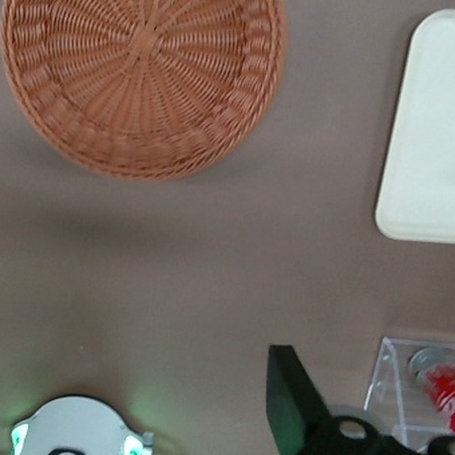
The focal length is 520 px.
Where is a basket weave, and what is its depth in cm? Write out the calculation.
Pixel: (143, 28)
Endpoints: (0, 32), (285, 32)
Size in the image = 285 − 0 = 285 px
Physical size ≈ 29.0 cm
Depth = focal length × physical size ÷ size in the image = 520 × 29.0 ÷ 285 = 52.9 cm
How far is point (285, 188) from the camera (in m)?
0.628
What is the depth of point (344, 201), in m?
0.630
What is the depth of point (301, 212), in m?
0.636
